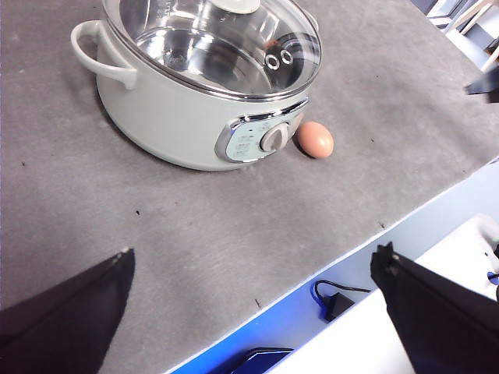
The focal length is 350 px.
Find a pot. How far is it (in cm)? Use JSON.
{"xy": [208, 73], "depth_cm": 48.3}
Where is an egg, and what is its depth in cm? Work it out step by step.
Location: (316, 140)
Endpoints: (315, 121), (315, 157)
Span in the image = 157 - 121 = 36 px
Physical span ≈ 5.3 cm
Distance = focal length * physical span / span in the image = 350 * 5.3 / 36 = 51.5 cm
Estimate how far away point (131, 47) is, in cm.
31.5
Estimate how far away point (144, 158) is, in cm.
42.2
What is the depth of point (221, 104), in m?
0.327
